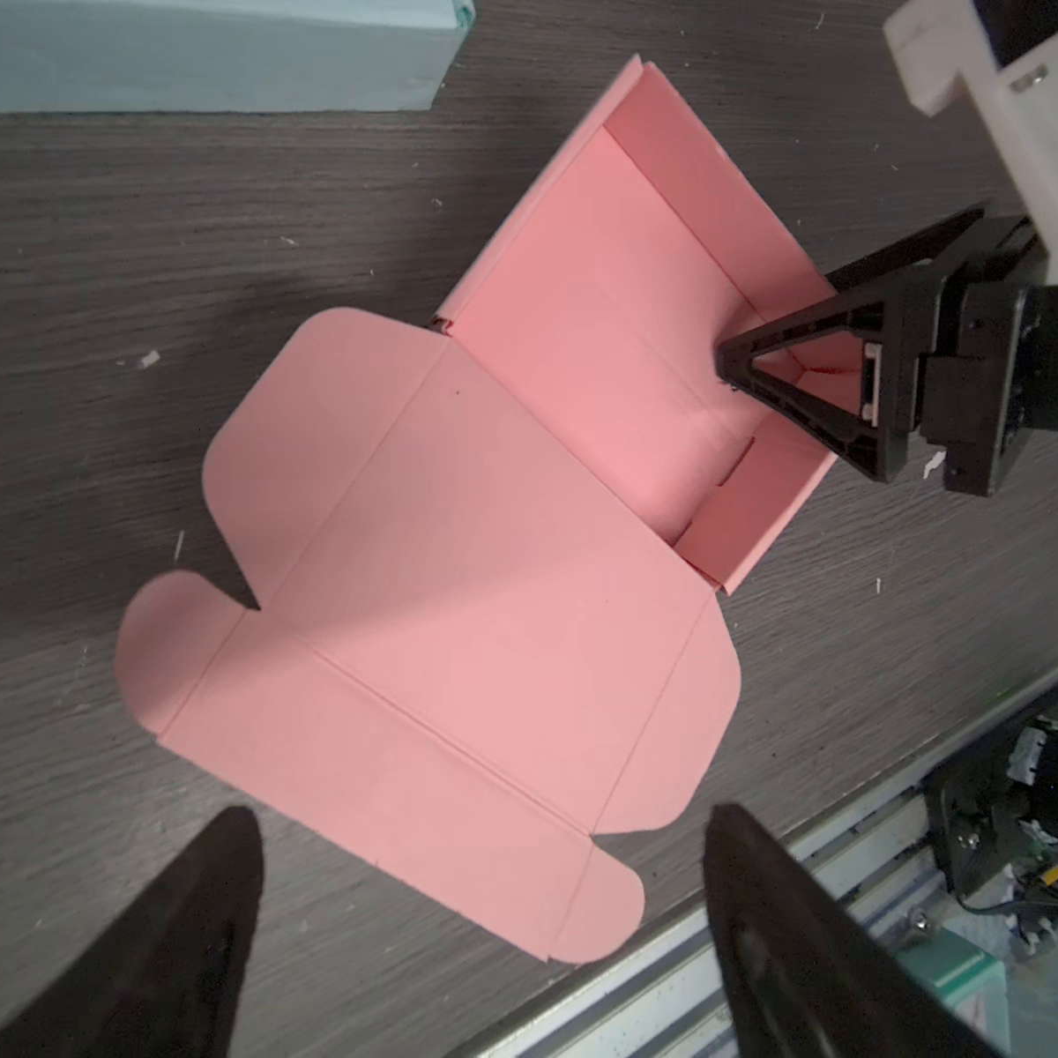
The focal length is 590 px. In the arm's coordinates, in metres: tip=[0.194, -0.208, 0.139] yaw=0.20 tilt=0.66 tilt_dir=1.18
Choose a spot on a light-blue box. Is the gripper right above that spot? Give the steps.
Light-blue box: pixel (257, 56)
Spot straight below the gripper: (371, 735)
Error right in the picture ~ -0.029 m
Error up in the picture ~ 0.188 m
Picture right, in the arm's axes = (cos(yaw), sin(yaw)) = (cos(0.20), sin(0.20)) = (0.980, 0.199)
Picture up, in the arm's axes = (-sin(yaw), cos(yaw)) = (-0.199, 0.980)
Move = error right * picture right + error up * picture up = -0.029 * (0.980, 0.199) + 0.188 * (-0.199, 0.980) = (-0.066, 0.178) m
Goal = tip + move = (0.194, -0.208) + (-0.066, 0.178) = (0.128, -0.030) m
Distance to move = sqrt((-0.066)**2 + 0.178**2) = 0.190 m
Lined up (within 0.02 m)? 0.190 >= 0.02, so no
